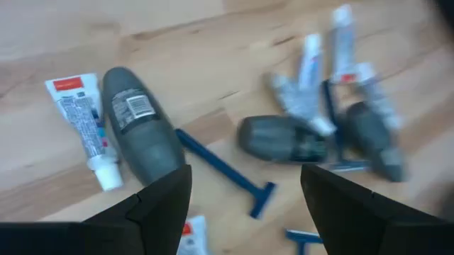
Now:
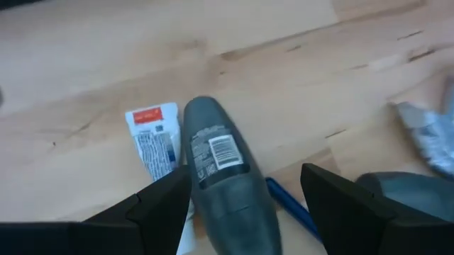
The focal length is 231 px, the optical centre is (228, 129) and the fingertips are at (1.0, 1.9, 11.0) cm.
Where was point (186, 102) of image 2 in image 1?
[104, 71]
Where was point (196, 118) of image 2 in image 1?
[114, 84]
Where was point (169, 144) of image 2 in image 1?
[92, 106]
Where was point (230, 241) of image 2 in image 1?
[149, 170]
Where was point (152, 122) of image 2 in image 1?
[73, 89]
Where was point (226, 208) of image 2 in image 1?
[143, 145]
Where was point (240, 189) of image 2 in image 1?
[153, 131]
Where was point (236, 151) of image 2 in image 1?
[149, 105]
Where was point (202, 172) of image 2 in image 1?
[122, 122]
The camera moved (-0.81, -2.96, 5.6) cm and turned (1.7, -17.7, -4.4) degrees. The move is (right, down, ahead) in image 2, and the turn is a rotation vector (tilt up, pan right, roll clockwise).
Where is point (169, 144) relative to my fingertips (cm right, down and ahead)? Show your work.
In image 1: (92, 106)
Lens distortion: small
With the camera's turn undone = (92, 106) rotated by (-1.7, 17.7, 4.4) degrees = (177, 109)
Parallax in y = 109 - 144 = -35 px
Pixels from centre = 109 - 129 = -20 px
Depth = (focal length * move down - pixels from centre * move ahead) / parallax = (231 * (-2.96) - (-20) * 5.6) / (-35) = (-683.76 - (-112)) / (-35) = -571.76 / (-35) = 16.3 cm
Right of the camera = (x - centre x) * depth / focal length = (169 - 228) * 16.3 / 231 = -4.2 cm
Down from the camera = (y - centre y) * depth / focal length = (144 - 129) * 16.3 / 231 = 1.1 cm
From the fingertips = (right, down, depth) - fingertips = (-4.2, 1.1, 16.3) - (1.0, 1.9, 11.0) = (-5.2, -0.8, 5.3) cm
Between the fingers? no
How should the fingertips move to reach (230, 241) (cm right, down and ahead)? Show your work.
In image 1: (149, 170)
Lens distortion: small
With the camera's turn undone = (149, 170) rotated by (-1.7, 17.7, 4.4) degrees = (220, 171)
Parallax in y = 171 - 241 = -70 px
Pixels from centre = 171 - 129 = 42 px
Depth = (focal length * move down - pixels from centre * move ahead) / parallax = (231 * (-2.96) - 42 * 5.6) / (-70) = (-683.76 - 235.2) / (-70) = -918.96 / (-70) = 13.1 cm
Right of the camera = (x - centre x) * depth / focal length = (230 - 228) * 13.1 / 231 = 0.1 cm
Down from the camera = (y - centre y) * depth / focal length = (241 - 129) * 13.1 / 231 = 6.4 cm
From the fingertips = (right, down, depth) - fingertips = (0.1, 6.4, 13.1) - (1.0, 1.9, 11.0) = (-0.9, 4.5, 2.1) cm
Between the fingers? no
